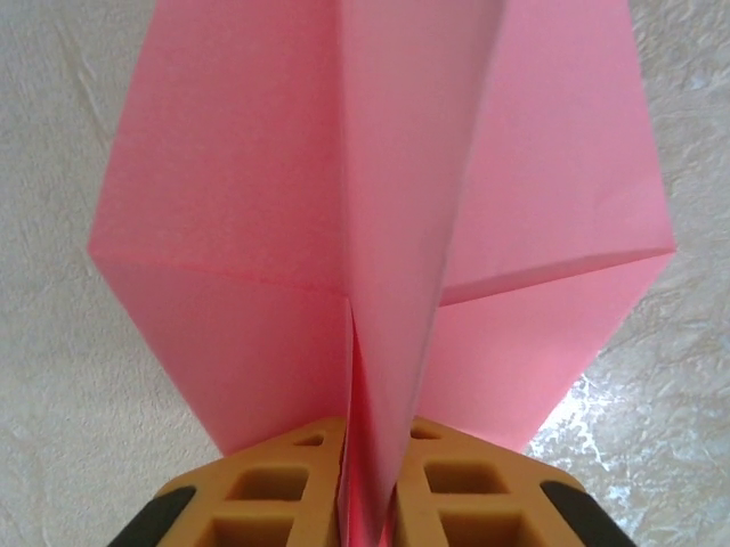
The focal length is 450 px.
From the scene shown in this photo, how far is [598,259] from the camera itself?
0.09 m

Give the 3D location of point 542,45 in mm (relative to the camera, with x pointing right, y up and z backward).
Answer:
(31, 39, -76)

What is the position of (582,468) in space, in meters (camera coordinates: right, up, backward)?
(0.056, -0.050, -0.111)

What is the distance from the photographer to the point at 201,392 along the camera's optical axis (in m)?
0.09

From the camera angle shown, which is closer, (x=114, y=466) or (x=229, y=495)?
(x=229, y=495)

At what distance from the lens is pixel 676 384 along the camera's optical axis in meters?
0.10

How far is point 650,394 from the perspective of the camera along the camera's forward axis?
10.6 centimetres

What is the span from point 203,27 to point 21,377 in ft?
0.29

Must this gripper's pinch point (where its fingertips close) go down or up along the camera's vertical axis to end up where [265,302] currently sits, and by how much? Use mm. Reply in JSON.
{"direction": "up", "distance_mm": 28}

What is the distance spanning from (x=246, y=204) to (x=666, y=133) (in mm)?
85

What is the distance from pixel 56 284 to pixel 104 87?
0.04 meters

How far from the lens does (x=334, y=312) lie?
8.7 centimetres

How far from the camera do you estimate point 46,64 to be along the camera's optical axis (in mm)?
84

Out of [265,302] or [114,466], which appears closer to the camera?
[265,302]

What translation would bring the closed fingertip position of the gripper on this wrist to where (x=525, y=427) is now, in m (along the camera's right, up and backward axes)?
(0.037, -0.002, -0.007)

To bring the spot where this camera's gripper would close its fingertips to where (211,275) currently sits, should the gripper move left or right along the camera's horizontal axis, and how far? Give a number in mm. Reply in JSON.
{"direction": "left", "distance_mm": 29}

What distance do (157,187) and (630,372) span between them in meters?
0.11

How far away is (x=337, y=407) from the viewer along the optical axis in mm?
94

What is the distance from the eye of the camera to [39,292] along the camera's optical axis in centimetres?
9.6

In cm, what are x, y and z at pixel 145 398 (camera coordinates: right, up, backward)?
(-5.0, -3.0, -10.4)

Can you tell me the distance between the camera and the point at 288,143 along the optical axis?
0.08 meters

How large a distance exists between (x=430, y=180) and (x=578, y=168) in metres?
0.03

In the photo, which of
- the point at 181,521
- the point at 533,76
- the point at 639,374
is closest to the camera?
the point at 181,521

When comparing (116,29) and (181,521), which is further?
(116,29)

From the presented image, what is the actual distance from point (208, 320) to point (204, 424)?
1.10 inches

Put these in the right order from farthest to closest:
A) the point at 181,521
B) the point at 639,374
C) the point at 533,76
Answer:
the point at 639,374 → the point at 533,76 → the point at 181,521

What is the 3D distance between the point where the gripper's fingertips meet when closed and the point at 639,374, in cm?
6.7
